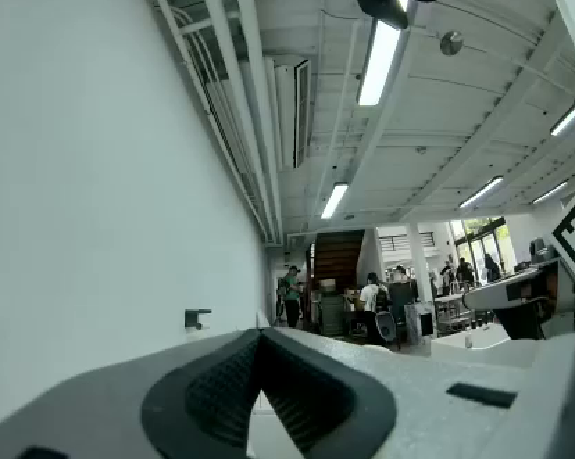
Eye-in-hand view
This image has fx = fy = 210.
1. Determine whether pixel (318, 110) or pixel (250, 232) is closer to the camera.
Pixel (318, 110)
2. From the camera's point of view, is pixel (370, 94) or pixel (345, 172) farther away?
Pixel (345, 172)
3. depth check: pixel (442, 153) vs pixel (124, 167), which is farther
Pixel (442, 153)
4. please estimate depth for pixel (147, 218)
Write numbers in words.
Seventy-eight centimetres
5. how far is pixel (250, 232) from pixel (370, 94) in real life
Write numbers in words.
Two hundred sixty-seven centimetres
